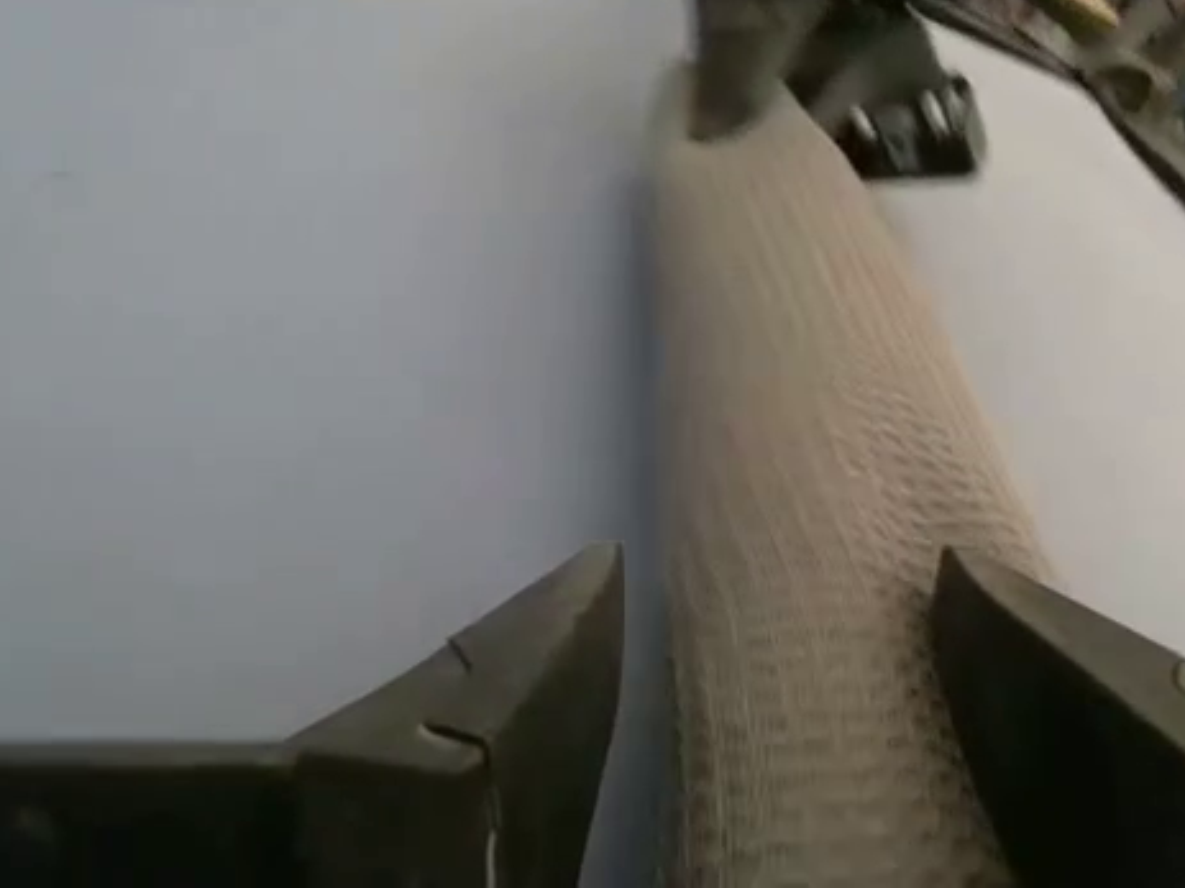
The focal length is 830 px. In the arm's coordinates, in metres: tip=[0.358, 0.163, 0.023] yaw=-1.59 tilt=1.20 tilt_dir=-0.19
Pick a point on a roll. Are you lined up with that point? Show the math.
Roll: pixel (822, 582)
Where the gripper would land if it went straight down: (777, 587)
Error right in the picture ≈ 0.005 m
Error up in the picture ≈ 0.000 m
Picture right, in the arm's axes = (cos(yaw), sin(yaw)) = (cos(-1.59), sin(-1.59)) = (-0.019, -1.000)
Picture up, in the arm's axes = (-sin(yaw), cos(yaw)) = (1.000, -0.019)
Move = error right * picture right + error up * picture up = 0.005 * (-0.019, -1.000) + 0.000 * (1.000, -0.019) = (0.000, -0.005) m
Goal = tip + move = (0.358, 0.163) + (0.000, -0.005) = (0.358, 0.158) m
Distance to move = sqrt(0.000^2 + (-0.005)^2) = 0.005 m
Lined up (within 0.02 m)? 0.005 < 0.02, so yes
